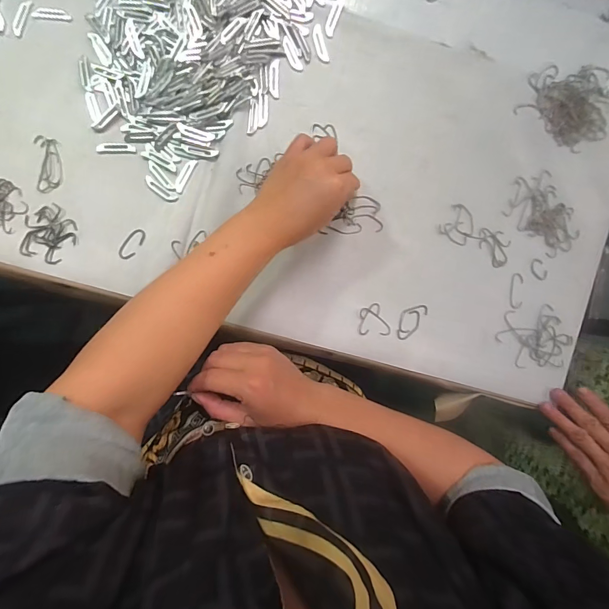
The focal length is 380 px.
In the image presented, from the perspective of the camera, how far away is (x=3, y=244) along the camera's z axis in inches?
16.47

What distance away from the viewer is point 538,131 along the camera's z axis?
0.44 meters

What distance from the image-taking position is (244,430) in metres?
0.32

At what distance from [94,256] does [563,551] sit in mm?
490

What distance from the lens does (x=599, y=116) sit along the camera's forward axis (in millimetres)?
436

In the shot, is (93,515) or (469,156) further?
(469,156)

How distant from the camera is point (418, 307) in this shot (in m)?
0.44

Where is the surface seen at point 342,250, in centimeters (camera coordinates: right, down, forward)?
(4.4, -6.2, 43.2)

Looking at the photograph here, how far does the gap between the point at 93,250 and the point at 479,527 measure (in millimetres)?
451

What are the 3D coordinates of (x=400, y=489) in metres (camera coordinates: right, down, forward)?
(0.069, 0.133, 0.269)

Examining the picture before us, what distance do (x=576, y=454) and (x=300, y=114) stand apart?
48.0cm

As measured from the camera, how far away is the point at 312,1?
42.3 cm

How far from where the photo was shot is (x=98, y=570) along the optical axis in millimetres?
200

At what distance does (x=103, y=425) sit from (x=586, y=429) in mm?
467

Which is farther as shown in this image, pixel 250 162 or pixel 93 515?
pixel 250 162

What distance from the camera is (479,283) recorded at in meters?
0.45

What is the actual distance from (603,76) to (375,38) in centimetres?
26.8

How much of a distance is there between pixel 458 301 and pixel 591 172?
0.712ft

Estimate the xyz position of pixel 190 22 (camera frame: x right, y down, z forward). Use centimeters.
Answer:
(-12.3, -30.5, 40.6)

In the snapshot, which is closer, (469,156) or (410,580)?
(410,580)

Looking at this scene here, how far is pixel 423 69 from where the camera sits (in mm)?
433
